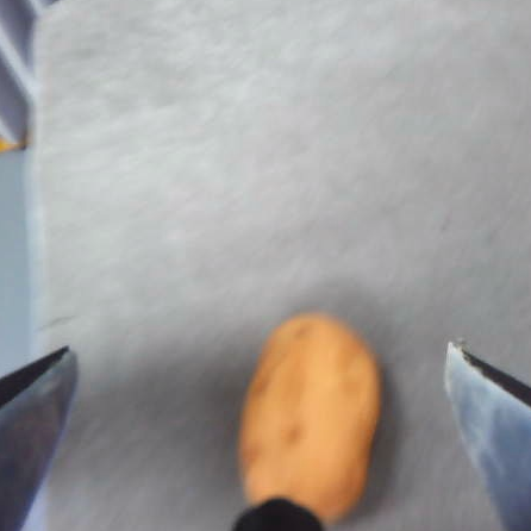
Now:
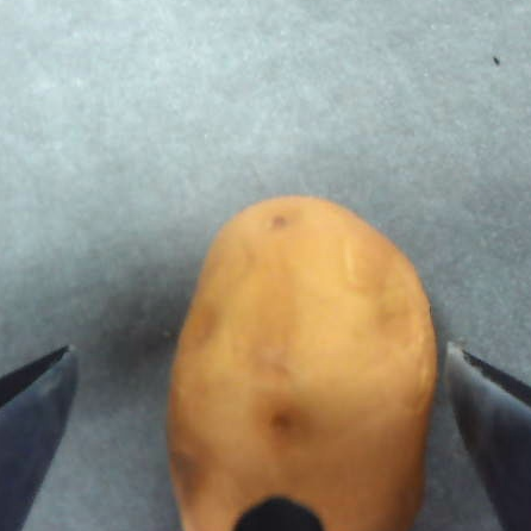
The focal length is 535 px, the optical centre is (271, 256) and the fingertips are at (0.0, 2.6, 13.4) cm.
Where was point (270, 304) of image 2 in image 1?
[292, 376]
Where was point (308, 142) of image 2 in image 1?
[325, 276]
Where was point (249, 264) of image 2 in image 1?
[282, 357]
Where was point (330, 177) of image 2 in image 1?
[336, 301]
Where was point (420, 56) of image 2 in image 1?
[397, 224]
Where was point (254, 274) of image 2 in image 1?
[284, 361]
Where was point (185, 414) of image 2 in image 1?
[247, 430]
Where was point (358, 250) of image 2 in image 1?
[338, 350]
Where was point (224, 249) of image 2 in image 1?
[271, 348]
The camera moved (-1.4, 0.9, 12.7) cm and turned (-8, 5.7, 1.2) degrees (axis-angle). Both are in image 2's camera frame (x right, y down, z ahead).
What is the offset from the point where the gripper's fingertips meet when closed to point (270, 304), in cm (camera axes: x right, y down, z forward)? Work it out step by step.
Match in image 1: (292, 376)
Lens distortion: small
Corrected for the turn = (292, 376) rotated by (8, -5.7, -1.2) degrees = (240, 300)
Shift in x = 240 - 270 = -30 px
Pixels from centre = 240 - 271 = -31 px
Depth = (focal length * move right - pixels from centre * move ahead) / shift = (535 * (-1.4) - (-31) * 12.7) / (-30) = (-749 - (-393.7)) / (-30) = -355.3 / (-30) = 11.8 cm
Right of the camera = (x - centre x) * depth / focal length = (270 - 271) * 11.8 / 535 = 0.0 cm
Down from the camera = (y - centre y) * depth / focal length = (304 - 256) * 11.8 / 535 = 1.1 cm
Offset = (right, down, depth) - fingertips = (0.0, 1.1, 11.8) - (0.0, 2.6, 13.4) = (0.0, -1.5, -1.6) cm
Between the fingers? no
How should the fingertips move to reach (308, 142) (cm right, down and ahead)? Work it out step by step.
Match in image 1: (325, 276)
Lens distortion: small
Corrected for the turn = (325, 276) rotated by (8, -5.7, -1.2) degrees = (271, 201)
Shift in y = 201 - 142 = 59 px
Pixels from centre = 201 - 256 = -55 px
Depth = (focal length * move down - pixels from centre * move ahead) / shift = (535 * 0.9 - (-55) * 12.7) / 59 = (481.5 - (-698.5)) / 59 = 1180 / 59 = 20.0 cm
Right of the camera = (x - centre x) * depth / focal length = (308 - 271) * 20.0 / 535 = 1.4 cm
Down from the camera = (y - centre y) * depth / focal length = (142 - 256) * 20.0 / 535 = -4.3 cm
Offset = (right, down, depth) - fingertips = (1.4, -4.3, 20.0) - (0.0, 2.6, 13.4) = (1.4, -6.9, 6.6) cm
Between the fingers? no
